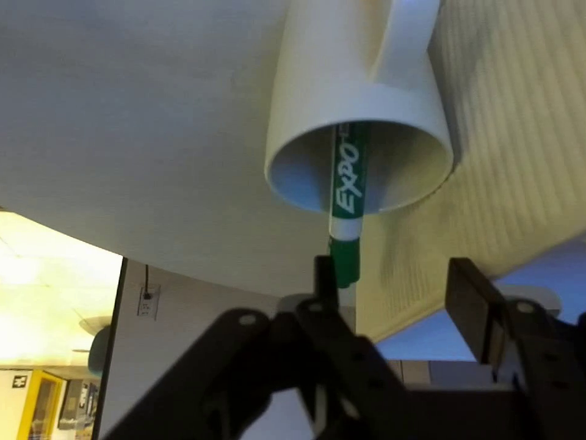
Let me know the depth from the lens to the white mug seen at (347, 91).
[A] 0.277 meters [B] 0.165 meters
B

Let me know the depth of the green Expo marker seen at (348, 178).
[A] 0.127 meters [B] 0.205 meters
B

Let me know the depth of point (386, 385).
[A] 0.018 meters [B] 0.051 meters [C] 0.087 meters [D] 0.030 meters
C

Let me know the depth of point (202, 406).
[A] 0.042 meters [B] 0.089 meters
B

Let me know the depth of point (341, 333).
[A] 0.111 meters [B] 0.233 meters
A

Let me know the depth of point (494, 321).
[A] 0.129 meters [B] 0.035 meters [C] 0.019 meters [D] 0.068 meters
A

